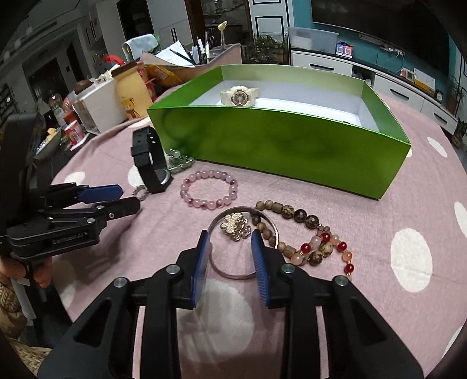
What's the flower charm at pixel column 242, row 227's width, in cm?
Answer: 2.2
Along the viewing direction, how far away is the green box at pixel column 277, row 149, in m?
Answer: 0.157
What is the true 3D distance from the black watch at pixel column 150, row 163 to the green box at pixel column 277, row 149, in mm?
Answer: 123
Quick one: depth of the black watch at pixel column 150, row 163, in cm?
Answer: 16.6
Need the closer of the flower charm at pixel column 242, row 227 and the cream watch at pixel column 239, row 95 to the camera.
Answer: flower charm
